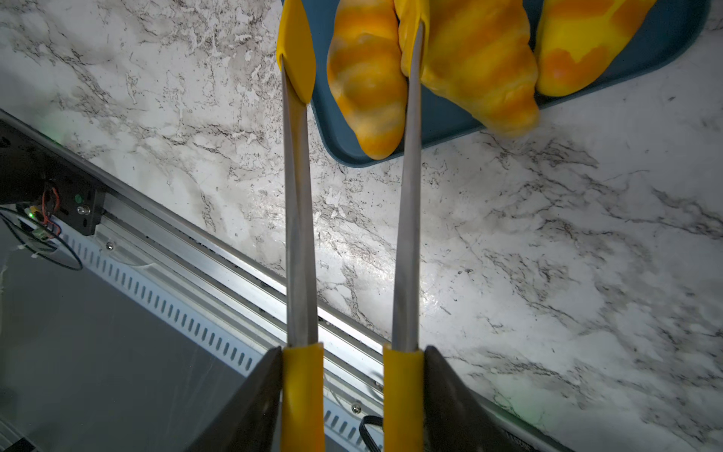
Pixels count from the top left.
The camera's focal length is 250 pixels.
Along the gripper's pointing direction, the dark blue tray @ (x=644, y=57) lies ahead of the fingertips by 14.6 centimeters.
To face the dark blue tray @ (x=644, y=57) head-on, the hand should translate 20.4 centimeters right and 10.3 centimeters up.
